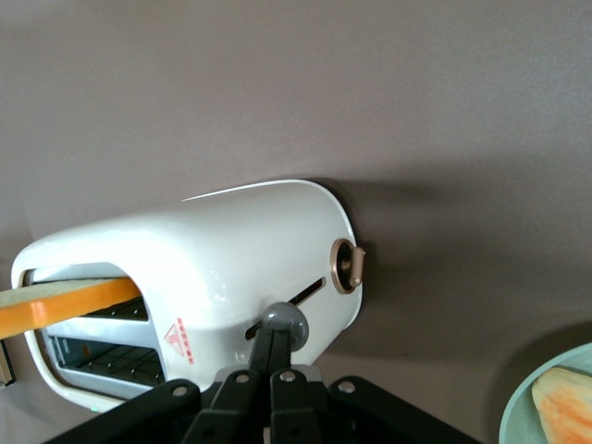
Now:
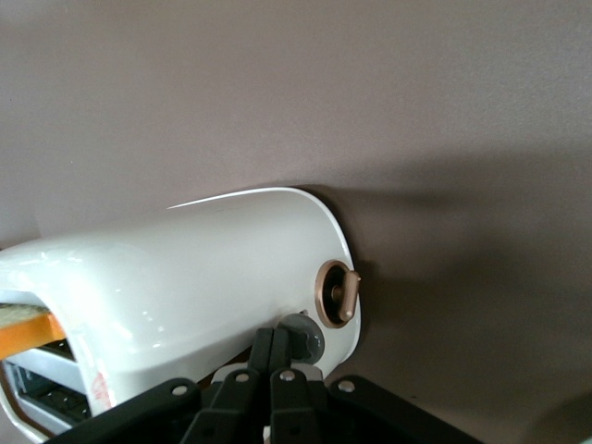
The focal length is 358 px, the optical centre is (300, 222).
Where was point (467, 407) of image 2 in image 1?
[450, 357]
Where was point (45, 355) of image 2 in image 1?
[102, 321]
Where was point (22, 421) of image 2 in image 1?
[69, 387]
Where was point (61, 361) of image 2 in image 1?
[123, 323]
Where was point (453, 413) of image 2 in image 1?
[438, 363]
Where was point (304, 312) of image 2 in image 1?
[322, 281]
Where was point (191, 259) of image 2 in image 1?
[243, 234]
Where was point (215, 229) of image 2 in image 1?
[255, 212]
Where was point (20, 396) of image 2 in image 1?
[61, 367]
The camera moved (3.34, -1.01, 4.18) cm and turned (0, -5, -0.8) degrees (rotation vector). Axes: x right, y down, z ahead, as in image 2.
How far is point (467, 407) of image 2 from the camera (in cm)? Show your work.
Match in image 1: (450, 357)
Lens distortion: small
Corrected for the turn = (450, 357) rotated by (0, 5, 0.8) degrees = (486, 365)
Shift in y = 365 - 407 = -42 px
Pixels from centre = 365 - 222 = 143 px
Depth = (focal length * move down - pixels from centre * move ahead) / shift = (358 * (-1.01) - 143 * 4.18) / (-42) = (-361.58 - 597.74) / (-42) = -959.32 / (-42) = 22.8 cm
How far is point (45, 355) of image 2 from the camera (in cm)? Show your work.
Match in image 1: (102, 321)
Lens distortion: small
Corrected for the turn = (102, 321) rotated by (0, 5, 0.8) degrees = (140, 314)
Shift in x = 140 - 45 = 95 px
Pixels from centre = 140 - 300 = -160 px
Depth = (focal length * move right - pixels from centre * move ahead) / shift = (358 * 3.34 - (-160) * 4.18) / 95 = (1195.72 - (-668.8)) / 95 = 1864.52 / 95 = 19.6 cm
